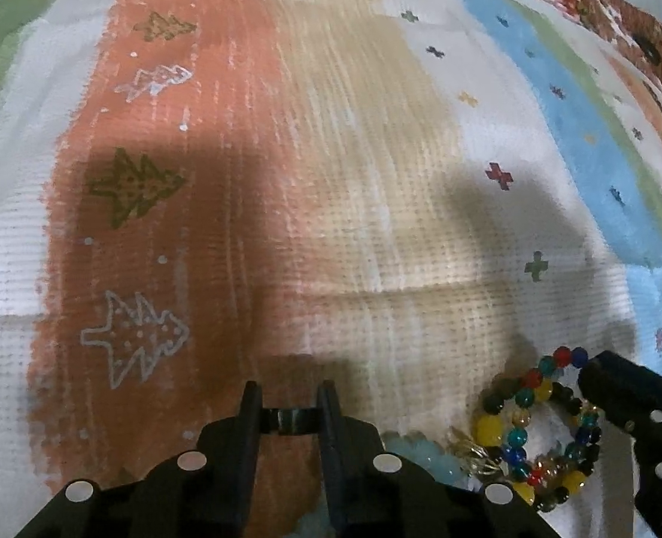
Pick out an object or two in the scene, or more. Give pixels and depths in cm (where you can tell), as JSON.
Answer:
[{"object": "striped cloth", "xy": [342, 148], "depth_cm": 17.3}, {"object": "multicoloured bead bracelet", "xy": [489, 427]}, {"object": "small gold trinket", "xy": [471, 451], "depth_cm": 13.3}]

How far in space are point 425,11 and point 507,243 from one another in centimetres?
23.1

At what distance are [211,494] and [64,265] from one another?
0.109 meters

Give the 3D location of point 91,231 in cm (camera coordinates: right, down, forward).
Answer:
(-9.7, -1.8, 12.7)

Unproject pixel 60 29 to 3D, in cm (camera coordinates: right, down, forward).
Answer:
(-18.5, -18.3, 16.9)

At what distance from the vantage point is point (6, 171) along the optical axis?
0.125 m

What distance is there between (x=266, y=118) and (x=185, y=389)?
0.426ft

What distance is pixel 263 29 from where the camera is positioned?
0.199 metres

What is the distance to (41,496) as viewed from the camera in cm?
8.2

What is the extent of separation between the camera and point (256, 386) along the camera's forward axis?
0.113 meters

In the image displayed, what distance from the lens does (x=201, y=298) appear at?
130 millimetres

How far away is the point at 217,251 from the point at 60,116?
0.400 ft

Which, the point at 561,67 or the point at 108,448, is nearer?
the point at 108,448

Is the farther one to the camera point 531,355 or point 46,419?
point 531,355

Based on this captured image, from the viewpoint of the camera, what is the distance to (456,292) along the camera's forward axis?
0.518 feet

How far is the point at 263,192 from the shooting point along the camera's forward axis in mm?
154

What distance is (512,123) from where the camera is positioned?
21.9 cm

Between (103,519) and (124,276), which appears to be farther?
(124,276)
